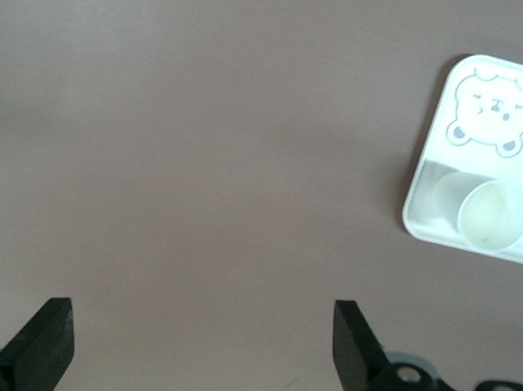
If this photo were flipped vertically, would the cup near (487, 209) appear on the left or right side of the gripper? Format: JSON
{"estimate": "right"}
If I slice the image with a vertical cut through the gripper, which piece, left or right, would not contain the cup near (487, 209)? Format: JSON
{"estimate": "left"}
